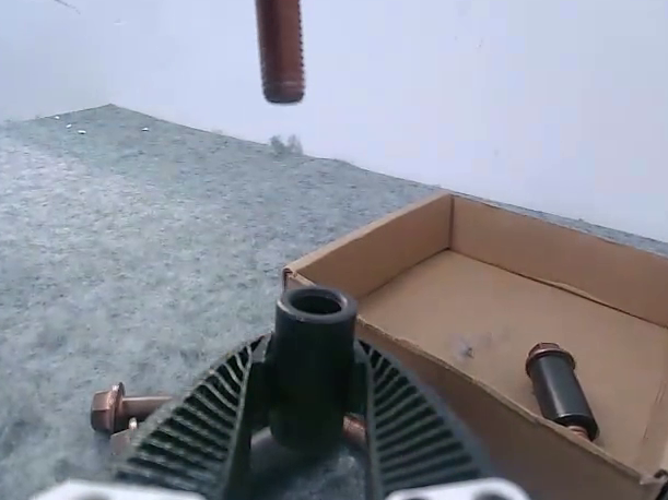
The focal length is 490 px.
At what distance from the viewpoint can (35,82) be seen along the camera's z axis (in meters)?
0.815

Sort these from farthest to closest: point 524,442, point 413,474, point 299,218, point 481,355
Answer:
point 299,218
point 481,355
point 524,442
point 413,474

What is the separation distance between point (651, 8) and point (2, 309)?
46.0cm

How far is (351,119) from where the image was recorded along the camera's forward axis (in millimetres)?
524

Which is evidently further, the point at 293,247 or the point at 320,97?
the point at 320,97

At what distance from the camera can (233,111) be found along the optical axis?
60.9 cm

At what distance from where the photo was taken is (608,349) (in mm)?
259

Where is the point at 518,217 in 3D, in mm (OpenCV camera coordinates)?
(118, -21, 314)

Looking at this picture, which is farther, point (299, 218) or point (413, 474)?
point (299, 218)

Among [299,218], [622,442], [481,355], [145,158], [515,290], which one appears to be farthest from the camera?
[145,158]

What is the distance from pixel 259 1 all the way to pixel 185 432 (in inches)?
3.02

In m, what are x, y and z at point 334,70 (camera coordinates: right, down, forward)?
(0.000, -0.187, 0.513)

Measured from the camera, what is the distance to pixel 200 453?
8.4 cm

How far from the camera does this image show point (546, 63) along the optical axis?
1.327 ft

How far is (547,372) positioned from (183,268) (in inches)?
8.29

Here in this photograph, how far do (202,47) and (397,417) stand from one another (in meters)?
0.597

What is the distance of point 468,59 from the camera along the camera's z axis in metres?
0.437

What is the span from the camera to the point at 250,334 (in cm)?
24.9

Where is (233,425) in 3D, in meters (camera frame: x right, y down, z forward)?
(-0.019, 0.032, 0.092)

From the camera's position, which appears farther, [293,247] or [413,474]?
[293,247]

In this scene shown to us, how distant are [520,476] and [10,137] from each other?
0.600 meters

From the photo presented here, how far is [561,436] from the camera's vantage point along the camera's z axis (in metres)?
0.156

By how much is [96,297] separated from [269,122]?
1.201 feet
